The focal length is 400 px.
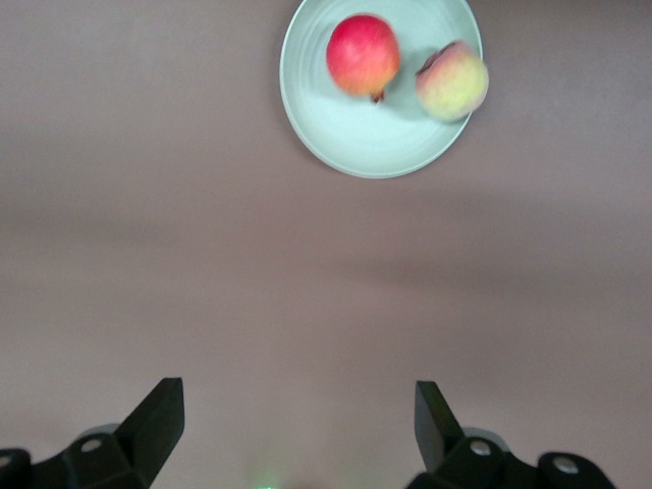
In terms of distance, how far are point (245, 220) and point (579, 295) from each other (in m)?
0.479

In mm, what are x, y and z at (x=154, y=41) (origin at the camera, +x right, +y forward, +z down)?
(-198, 444, -233)

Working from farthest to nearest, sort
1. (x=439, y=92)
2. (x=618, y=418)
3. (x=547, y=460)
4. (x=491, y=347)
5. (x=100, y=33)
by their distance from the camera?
(x=618, y=418), (x=491, y=347), (x=100, y=33), (x=439, y=92), (x=547, y=460)

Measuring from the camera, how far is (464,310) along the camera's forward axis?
563 millimetres

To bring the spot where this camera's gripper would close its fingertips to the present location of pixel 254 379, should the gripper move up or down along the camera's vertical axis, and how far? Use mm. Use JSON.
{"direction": "down", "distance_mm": 144}

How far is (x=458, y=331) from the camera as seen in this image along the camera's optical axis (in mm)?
574

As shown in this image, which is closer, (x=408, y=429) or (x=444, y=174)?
(x=444, y=174)

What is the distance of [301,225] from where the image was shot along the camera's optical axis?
1.702 ft

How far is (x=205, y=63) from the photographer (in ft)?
1.484

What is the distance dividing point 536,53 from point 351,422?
1.878 ft

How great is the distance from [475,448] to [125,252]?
530 millimetres

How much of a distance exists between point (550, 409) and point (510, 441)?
3.34 inches

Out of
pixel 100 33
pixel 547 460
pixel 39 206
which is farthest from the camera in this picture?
pixel 39 206

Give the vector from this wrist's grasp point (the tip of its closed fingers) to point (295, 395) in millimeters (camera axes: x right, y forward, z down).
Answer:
(-40, 446, 172)

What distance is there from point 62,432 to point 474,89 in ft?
2.531

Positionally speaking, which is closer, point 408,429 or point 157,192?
point 157,192

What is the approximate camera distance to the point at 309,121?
466 mm

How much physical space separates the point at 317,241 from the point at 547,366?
402 millimetres

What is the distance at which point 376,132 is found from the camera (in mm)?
478

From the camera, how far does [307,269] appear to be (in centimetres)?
54.0

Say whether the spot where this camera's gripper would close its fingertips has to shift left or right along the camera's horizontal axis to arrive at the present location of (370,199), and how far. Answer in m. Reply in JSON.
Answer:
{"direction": "right", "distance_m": 0.064}

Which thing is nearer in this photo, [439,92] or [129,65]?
[439,92]

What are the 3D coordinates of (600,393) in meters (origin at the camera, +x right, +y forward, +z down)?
(0.428, 0.614, 0.232)

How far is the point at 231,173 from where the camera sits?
49.5 cm

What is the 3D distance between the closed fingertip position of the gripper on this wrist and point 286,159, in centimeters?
36.9

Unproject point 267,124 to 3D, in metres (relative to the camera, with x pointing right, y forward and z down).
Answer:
(-0.074, 0.476, -0.147)

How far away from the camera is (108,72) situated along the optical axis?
0.455 metres
